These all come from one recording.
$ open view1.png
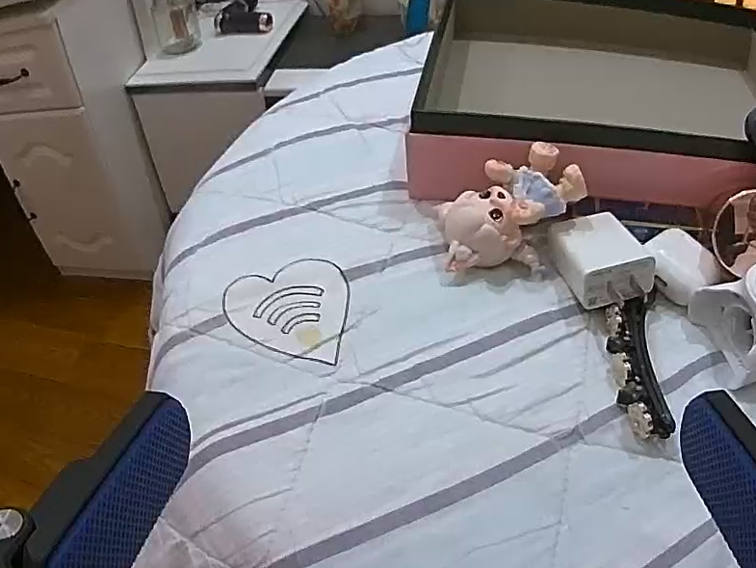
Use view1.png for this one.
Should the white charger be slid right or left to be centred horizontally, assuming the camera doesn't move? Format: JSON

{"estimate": "left"}

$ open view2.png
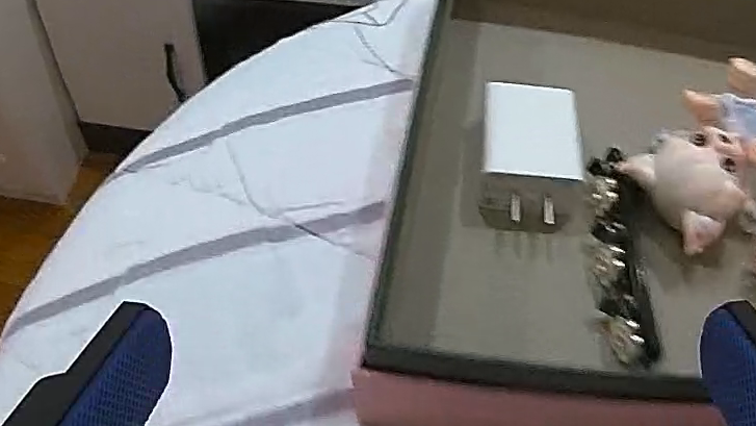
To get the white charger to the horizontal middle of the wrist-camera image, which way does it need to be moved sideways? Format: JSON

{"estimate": "left"}

